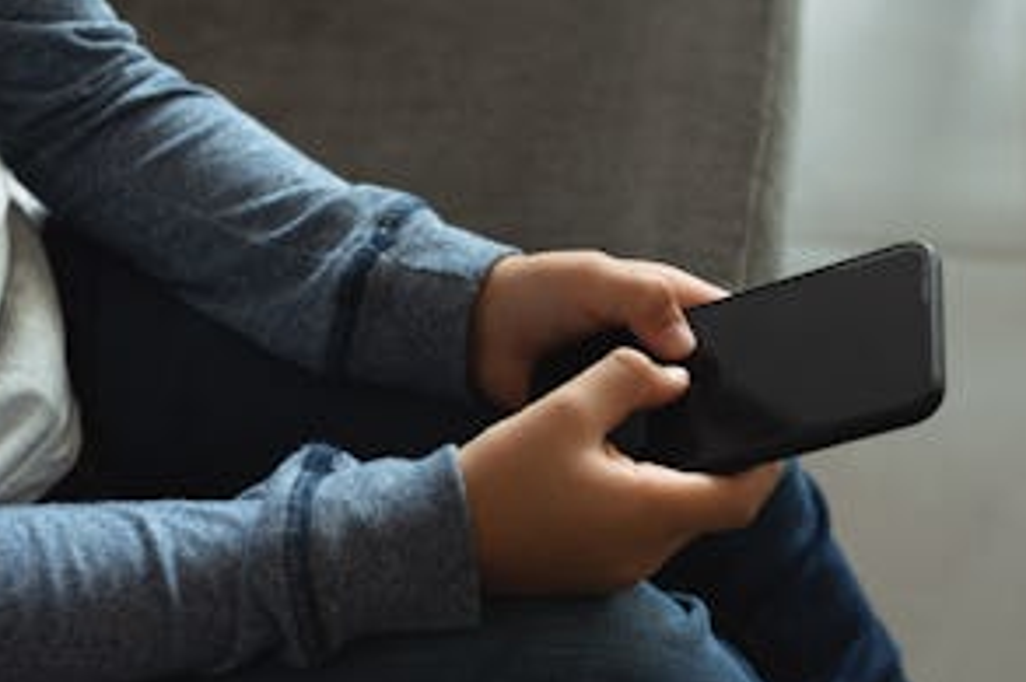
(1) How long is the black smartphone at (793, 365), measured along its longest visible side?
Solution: I'd put the black smartphone at (793, 365) at 141 millimetres.
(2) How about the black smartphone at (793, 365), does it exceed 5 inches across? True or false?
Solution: false
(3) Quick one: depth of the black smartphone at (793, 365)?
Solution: Roughly 1004 millimetres from the viewpoint.
